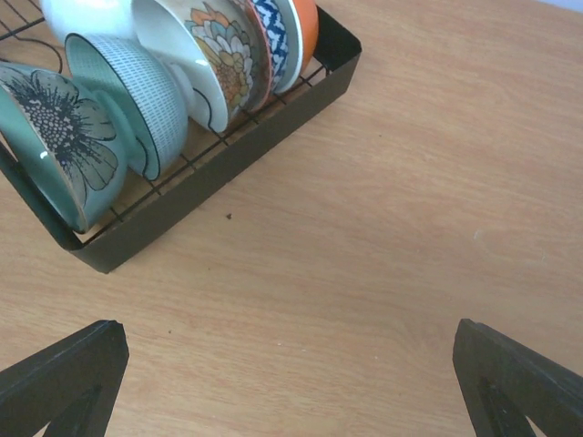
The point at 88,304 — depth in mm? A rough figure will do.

About 273 mm.

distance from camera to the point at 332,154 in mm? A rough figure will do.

Roughly 349 mm.

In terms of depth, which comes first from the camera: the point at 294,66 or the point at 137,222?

Looks like the point at 137,222.

